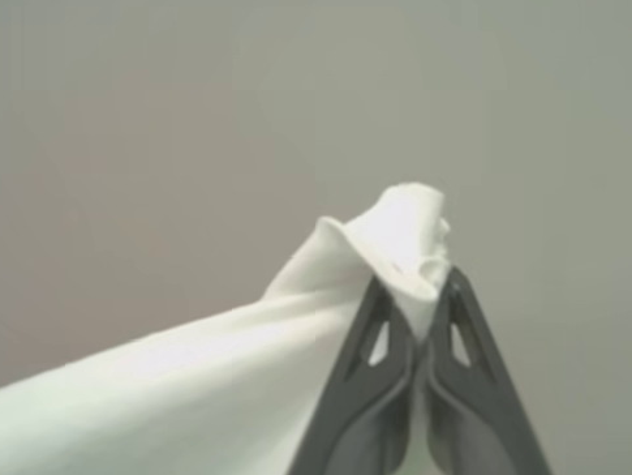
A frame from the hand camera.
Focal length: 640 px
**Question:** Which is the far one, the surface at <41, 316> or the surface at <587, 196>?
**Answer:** The surface at <41, 316> is deeper.

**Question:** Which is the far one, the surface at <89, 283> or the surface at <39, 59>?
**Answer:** The surface at <89, 283> is deeper.

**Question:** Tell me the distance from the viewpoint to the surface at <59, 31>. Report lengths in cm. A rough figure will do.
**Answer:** Roughly 26 cm.

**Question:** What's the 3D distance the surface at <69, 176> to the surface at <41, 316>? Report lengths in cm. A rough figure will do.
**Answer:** Around 8 cm, point to point.

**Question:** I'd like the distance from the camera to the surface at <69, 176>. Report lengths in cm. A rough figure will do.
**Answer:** The depth is 29 cm.

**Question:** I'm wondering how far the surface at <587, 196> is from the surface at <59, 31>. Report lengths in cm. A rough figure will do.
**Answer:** Close to 23 cm.

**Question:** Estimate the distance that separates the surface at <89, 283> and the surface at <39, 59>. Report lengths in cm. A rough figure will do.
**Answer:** Looks like 10 cm.

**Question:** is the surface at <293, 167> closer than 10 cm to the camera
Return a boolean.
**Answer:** False

